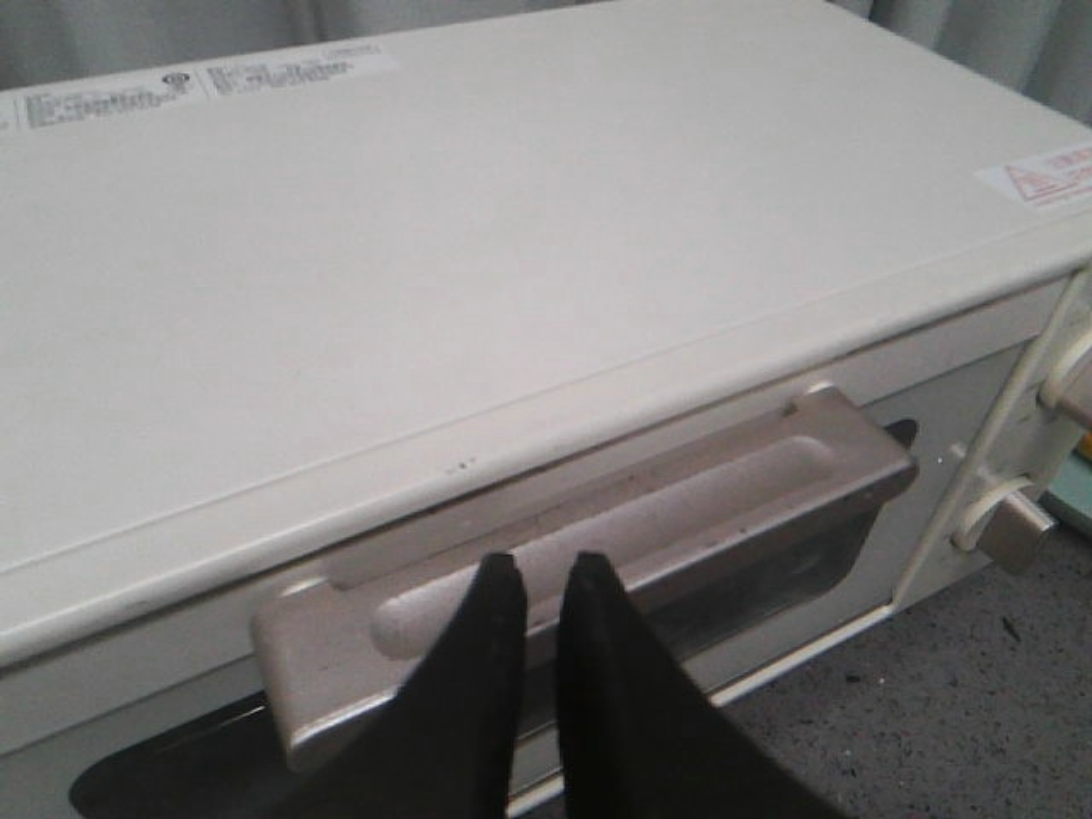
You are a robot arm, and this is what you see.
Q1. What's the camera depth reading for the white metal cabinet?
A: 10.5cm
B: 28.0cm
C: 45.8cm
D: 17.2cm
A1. D: 17.2cm

